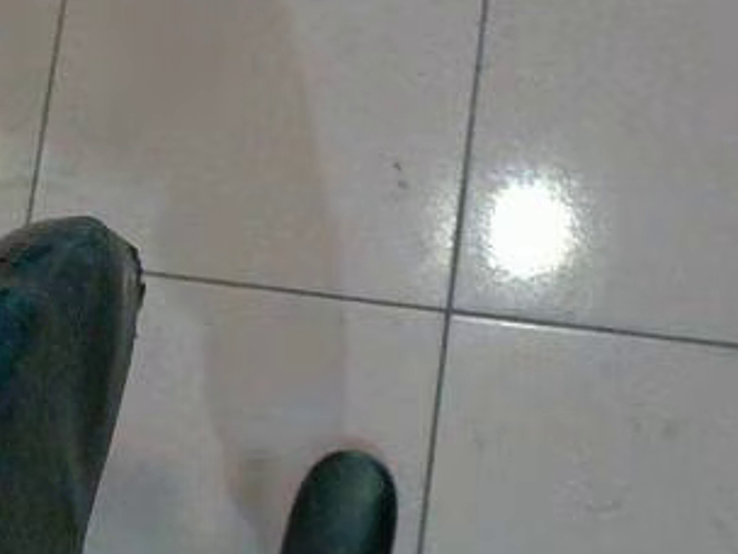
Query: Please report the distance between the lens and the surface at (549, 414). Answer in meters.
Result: 0.671
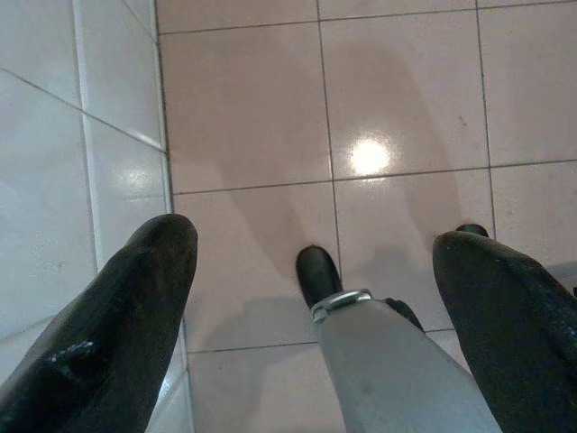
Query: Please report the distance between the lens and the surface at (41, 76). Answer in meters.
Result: 0.322
